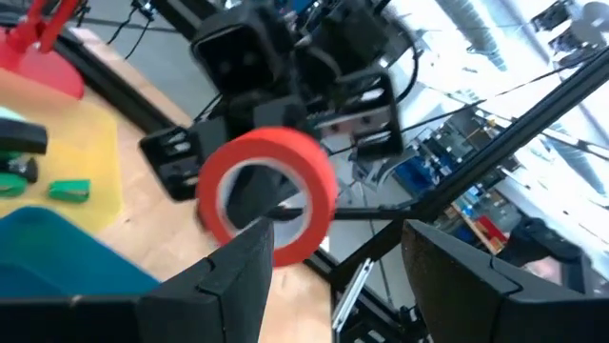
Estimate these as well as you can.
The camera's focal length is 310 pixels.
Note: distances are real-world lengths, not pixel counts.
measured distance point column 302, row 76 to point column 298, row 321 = 42.0 cm
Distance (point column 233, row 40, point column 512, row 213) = 500.5 cm
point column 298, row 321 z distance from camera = 50.8 cm
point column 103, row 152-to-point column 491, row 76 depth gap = 332.5 cm
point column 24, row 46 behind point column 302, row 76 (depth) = 18.4 cm
